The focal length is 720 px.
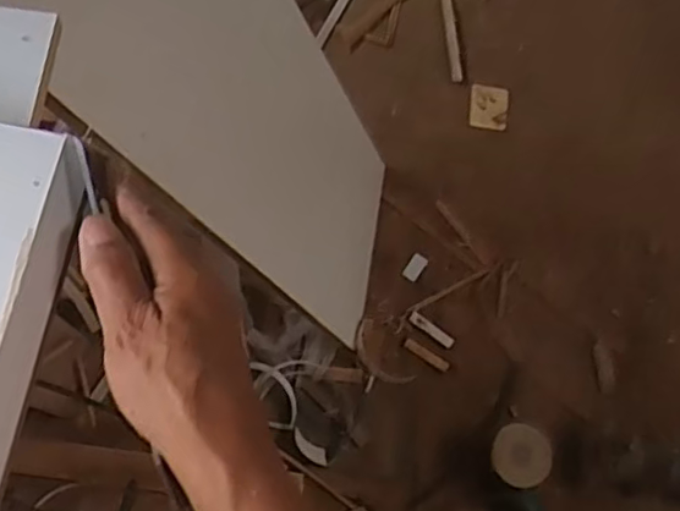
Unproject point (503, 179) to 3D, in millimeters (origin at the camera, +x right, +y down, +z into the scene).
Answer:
(282, -132, 1251)

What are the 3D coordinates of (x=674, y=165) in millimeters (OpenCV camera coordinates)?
(580, -156, 1257)

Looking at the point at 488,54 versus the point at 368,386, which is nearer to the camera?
the point at 368,386

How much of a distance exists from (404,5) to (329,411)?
0.739 metres

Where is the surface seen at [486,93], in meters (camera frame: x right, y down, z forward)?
(0.253, -0.281, 1.254)

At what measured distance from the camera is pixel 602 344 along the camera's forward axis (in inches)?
48.30

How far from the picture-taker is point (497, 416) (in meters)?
1.141

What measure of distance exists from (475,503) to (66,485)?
0.600 m

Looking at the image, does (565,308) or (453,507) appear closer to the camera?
(453,507)

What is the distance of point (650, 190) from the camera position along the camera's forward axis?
1.244 meters

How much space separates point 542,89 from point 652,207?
27.6 cm

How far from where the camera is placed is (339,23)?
4.381 ft

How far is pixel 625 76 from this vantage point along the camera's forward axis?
1259 millimetres

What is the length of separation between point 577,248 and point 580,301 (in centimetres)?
9.0

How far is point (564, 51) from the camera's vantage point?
1278 millimetres

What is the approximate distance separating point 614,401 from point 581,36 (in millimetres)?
634

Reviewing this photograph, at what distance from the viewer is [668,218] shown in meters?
1.240

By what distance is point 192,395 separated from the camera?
0.292 meters

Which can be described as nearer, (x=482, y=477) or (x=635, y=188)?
(x=482, y=477)

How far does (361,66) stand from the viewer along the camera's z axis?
50.80 inches

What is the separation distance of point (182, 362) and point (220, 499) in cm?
5.6
